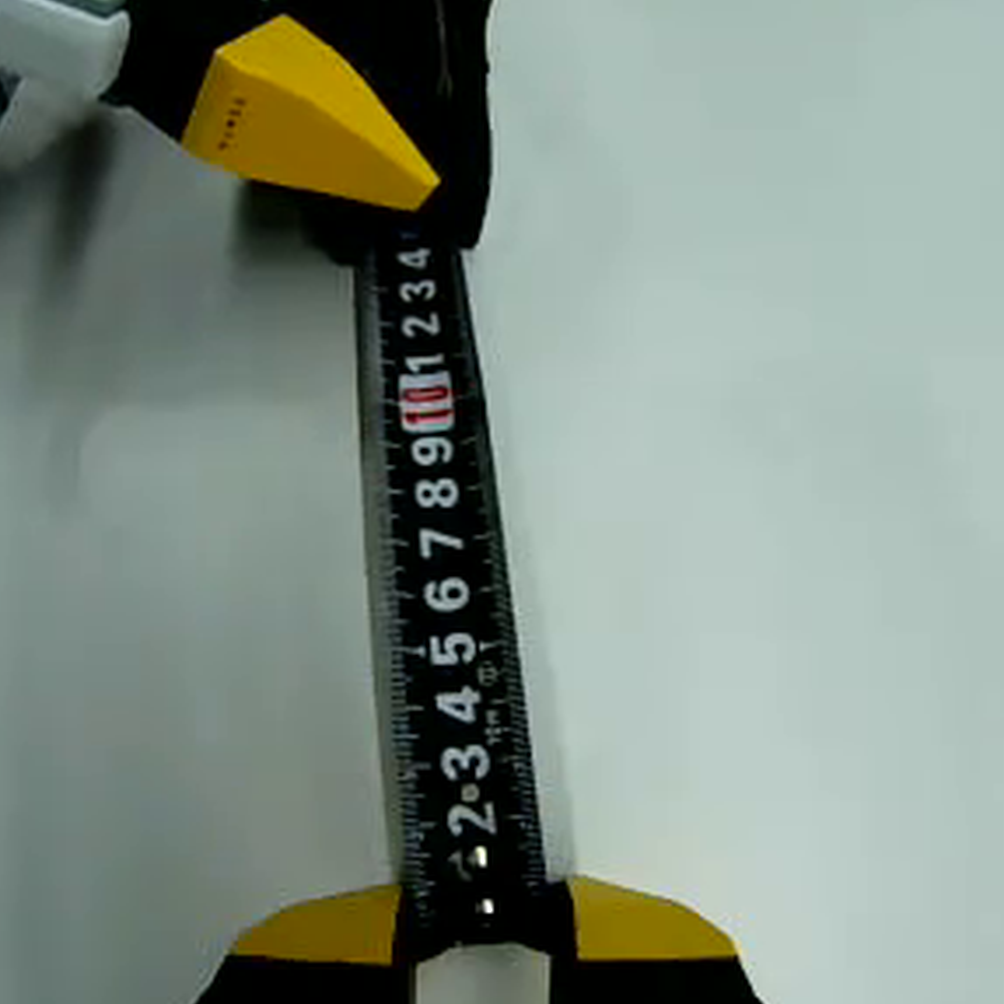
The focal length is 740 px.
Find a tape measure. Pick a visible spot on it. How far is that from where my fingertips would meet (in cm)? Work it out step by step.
Where the fingertips would meet: pixel (502, 851), depth ≈ 12.5 cm
Tape measure: pixel (449, 659), depth ≈ 11.7 cm
Forward = object depth - fingertip depth = 11.7 - 12.5 = -0.8 cm
Right of the fingertips ≈ -0.9 cm
Down from the fingertips ≈ -3.8 cm
Distance = √(forward² + right² + down²) = √((-0.8)² + (-0.9)² + (-3.8)²) = 4.0 cm
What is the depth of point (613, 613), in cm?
13.9
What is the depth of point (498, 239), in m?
0.170
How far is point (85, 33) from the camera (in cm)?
10.6
